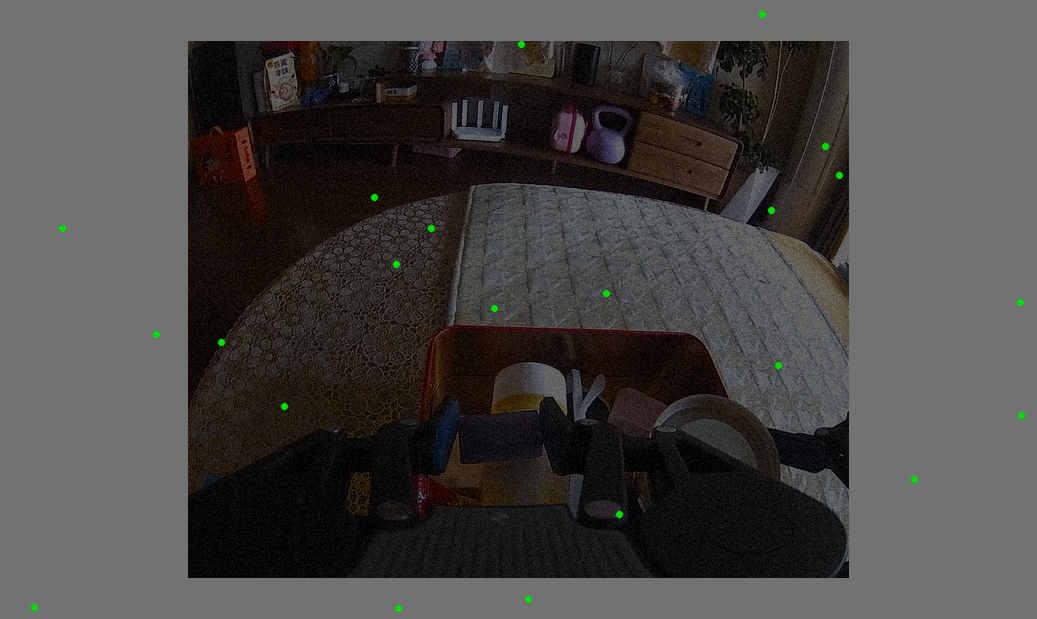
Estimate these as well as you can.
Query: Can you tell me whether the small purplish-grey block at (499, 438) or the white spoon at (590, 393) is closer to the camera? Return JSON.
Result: {"value": "small purplish-grey block"}
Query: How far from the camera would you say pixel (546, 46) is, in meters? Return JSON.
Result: {"value_m": 1.288}
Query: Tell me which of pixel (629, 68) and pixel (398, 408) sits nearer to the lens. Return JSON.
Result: {"value": "pixel (398, 408)"}
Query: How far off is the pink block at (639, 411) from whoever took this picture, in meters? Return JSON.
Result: {"value_m": 0.228}
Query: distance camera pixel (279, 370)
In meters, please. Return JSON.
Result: {"value_m": 0.237}
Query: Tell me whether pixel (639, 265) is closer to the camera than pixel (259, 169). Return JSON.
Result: {"value": true}
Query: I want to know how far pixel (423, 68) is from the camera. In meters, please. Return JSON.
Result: {"value_m": 1.400}
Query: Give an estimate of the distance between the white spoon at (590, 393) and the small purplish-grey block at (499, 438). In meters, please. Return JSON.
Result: {"value_m": 0.103}
